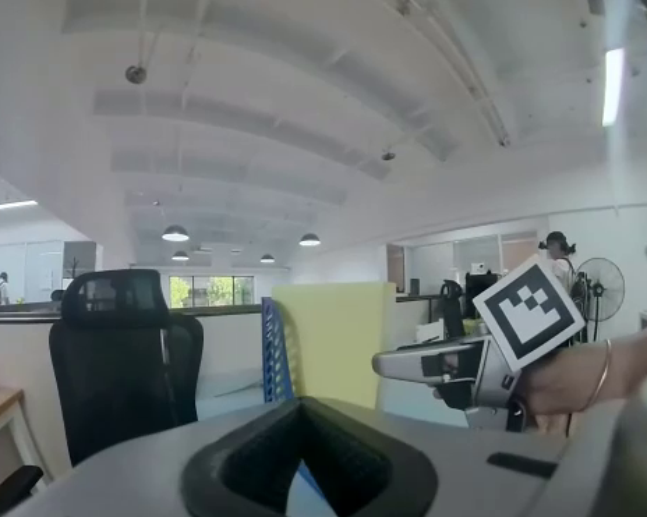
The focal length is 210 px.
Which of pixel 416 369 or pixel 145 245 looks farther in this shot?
pixel 145 245

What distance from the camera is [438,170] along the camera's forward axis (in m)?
3.694

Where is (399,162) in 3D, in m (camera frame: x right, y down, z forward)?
(1.511, -1.912, 4.015)

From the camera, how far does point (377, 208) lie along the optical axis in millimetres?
4642

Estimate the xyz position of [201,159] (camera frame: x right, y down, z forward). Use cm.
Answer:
(-219.5, -191.9, 341.0)

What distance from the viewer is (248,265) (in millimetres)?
5683

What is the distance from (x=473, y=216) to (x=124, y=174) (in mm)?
6344

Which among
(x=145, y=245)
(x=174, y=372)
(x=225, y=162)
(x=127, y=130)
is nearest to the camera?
(x=174, y=372)

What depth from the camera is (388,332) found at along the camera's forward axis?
0.224 m

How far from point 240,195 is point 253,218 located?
2.603 feet

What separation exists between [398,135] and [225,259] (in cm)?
495.5

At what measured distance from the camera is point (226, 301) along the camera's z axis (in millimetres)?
5274

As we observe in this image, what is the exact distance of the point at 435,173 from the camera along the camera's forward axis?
146.97 inches

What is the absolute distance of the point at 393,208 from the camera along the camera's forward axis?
433.3 cm

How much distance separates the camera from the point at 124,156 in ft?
8.795

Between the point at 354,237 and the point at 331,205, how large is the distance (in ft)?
3.538

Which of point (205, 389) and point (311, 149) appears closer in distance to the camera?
point (205, 389)
